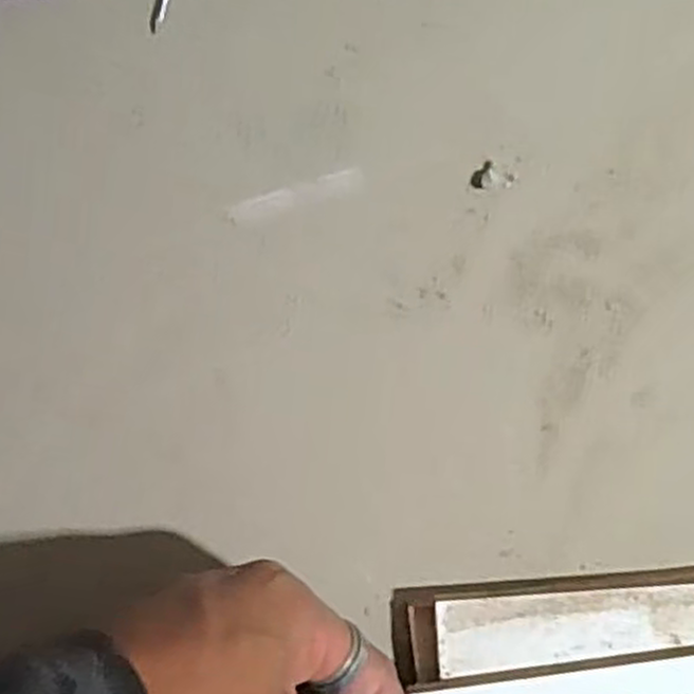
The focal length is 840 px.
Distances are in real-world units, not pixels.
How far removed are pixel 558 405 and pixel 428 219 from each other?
0.07 m

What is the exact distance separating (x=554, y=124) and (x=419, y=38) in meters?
0.05

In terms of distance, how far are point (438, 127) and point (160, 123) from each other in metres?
0.09

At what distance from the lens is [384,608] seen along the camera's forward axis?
27.6 centimetres

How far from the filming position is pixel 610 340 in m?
0.27

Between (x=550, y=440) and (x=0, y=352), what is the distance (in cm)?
19.6

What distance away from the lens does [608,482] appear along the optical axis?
0.27 metres

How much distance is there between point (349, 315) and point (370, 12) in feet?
0.31

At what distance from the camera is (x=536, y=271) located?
0.878 feet

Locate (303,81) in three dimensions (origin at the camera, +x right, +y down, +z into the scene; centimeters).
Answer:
(-1.4, -8.3, 26.7)

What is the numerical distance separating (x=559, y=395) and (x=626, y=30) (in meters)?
0.11

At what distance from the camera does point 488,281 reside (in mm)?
269

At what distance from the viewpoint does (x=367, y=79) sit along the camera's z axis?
0.27m

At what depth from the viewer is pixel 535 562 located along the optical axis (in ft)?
0.90

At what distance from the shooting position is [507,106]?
0.27m

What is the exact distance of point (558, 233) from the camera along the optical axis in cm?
26.7

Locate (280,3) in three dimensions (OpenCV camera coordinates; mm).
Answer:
(-21, -107, 266)

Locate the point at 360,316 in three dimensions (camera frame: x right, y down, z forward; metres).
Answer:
(0.004, -0.010, 0.274)
